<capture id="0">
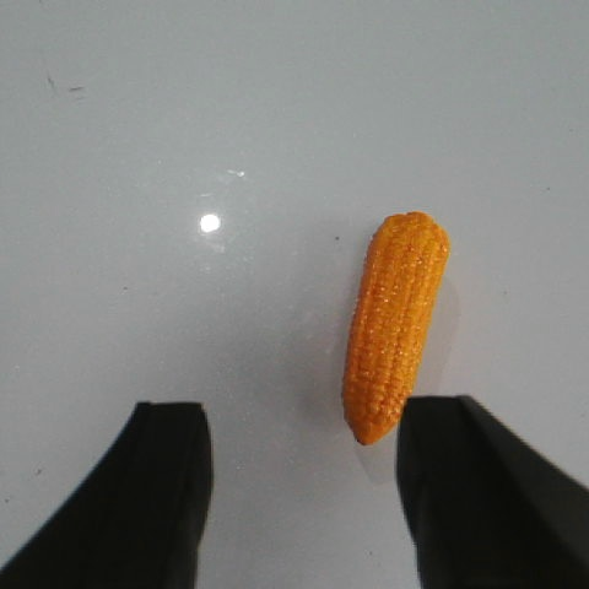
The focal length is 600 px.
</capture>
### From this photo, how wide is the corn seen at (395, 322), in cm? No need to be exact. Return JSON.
{"result_cm": 4}

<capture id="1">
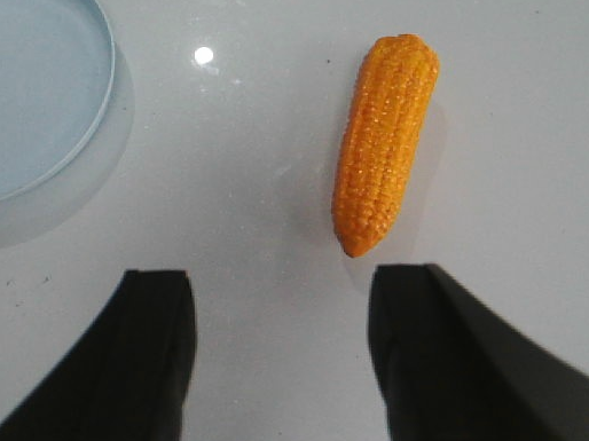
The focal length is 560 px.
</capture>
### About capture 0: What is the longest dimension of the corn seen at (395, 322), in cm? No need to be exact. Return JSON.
{"result_cm": 14}

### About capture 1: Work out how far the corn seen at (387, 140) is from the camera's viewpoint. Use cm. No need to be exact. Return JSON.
{"result_cm": 32}

